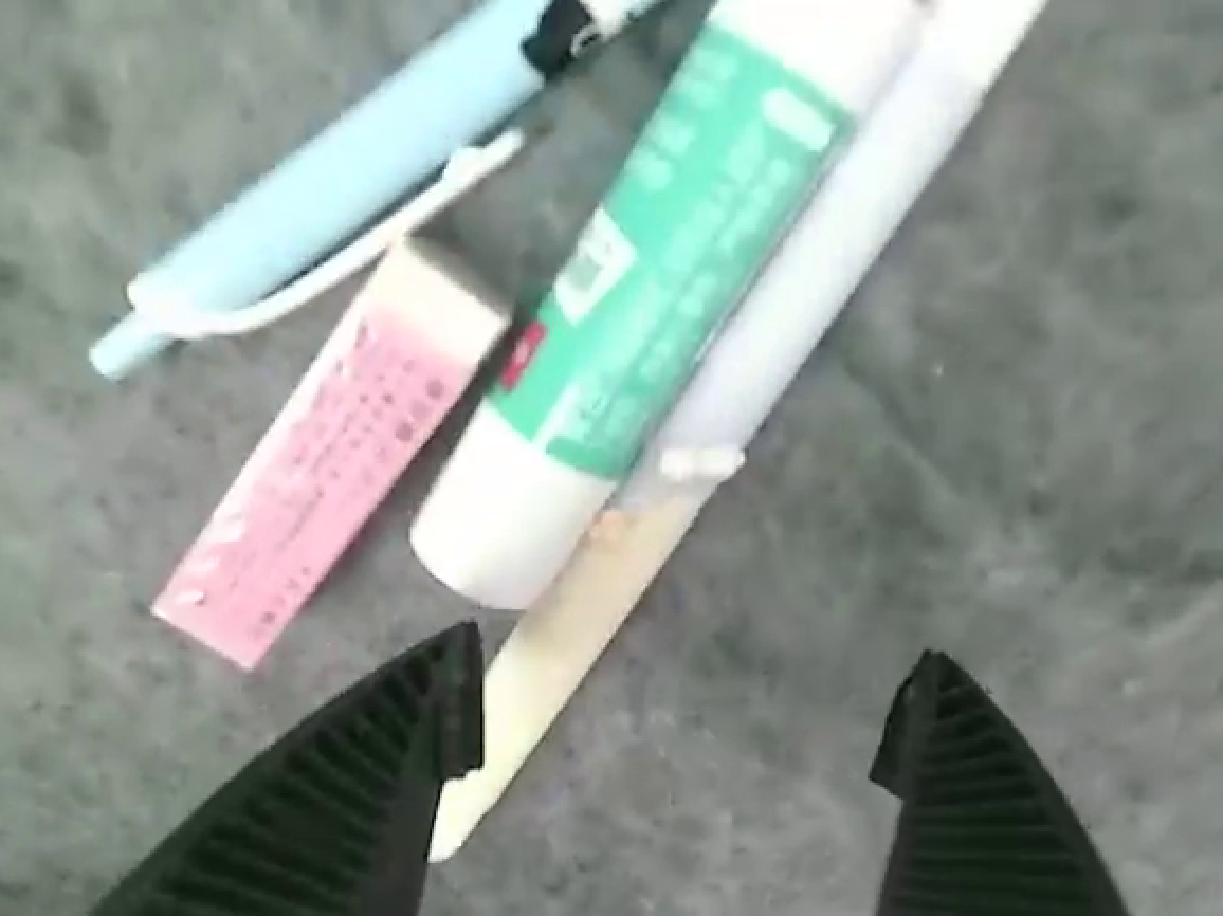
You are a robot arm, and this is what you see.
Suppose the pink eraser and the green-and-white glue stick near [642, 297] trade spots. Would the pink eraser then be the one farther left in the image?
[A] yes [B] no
[B] no
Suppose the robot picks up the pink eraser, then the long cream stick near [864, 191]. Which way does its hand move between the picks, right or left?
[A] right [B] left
[A] right
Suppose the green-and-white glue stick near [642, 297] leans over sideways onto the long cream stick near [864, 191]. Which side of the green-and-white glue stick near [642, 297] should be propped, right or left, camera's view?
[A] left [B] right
[B] right
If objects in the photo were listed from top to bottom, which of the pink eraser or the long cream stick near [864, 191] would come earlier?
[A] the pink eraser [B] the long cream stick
[B] the long cream stick
